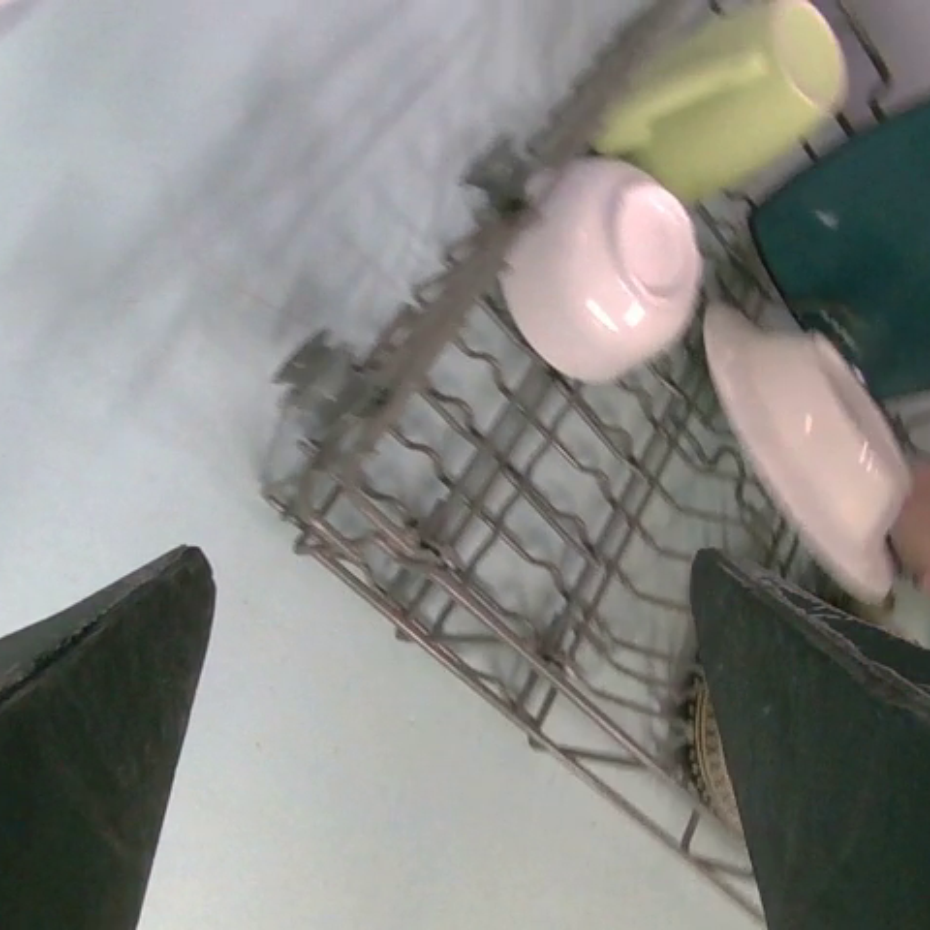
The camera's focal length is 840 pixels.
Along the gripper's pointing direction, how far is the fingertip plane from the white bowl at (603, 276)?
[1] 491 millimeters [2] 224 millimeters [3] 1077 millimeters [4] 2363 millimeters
[2] 224 millimeters
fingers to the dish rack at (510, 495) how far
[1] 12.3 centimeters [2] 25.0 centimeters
[2] 25.0 centimeters
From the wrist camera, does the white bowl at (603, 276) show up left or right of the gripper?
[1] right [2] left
[1] right
